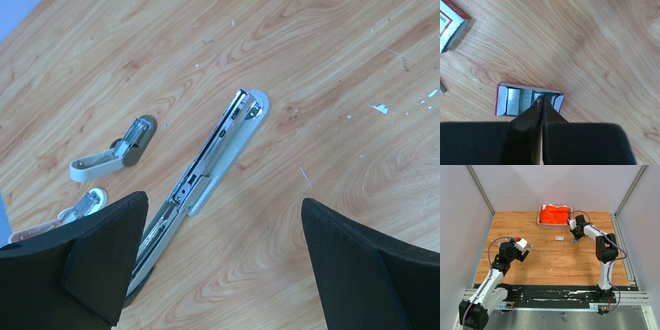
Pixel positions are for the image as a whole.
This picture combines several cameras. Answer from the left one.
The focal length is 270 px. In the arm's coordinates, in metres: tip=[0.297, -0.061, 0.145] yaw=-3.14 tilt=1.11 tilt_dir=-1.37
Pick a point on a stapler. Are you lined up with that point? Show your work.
Stapler: pixel (214, 161)
Where the gripper would land, going straight down: (271, 211)
Offset right in the image ≈ -0.057 m
Offset up in the image ≈ 0.050 m
Image right, in the arm's axes = (cos(yaw), sin(yaw)) = (cos(-3.14), sin(-3.14)) = (-1.000, -0.002)
Image up, in the arm's axes = (-sin(yaw), cos(yaw)) = (0.002, -1.000)
Move = offset right × image right + offset up × image up = -0.057 × (-1.000, -0.002) + 0.050 × (0.002, -1.000) = (0.057, -0.050) m
Target = tip + move = (0.297, -0.061) + (0.057, -0.050) = (0.354, -0.111) m
Length of the move = √(0.057² + (-0.050)²) = 0.076 m
Lined up (within 0.02 m)? 0.076 ≥ 0.02, so no
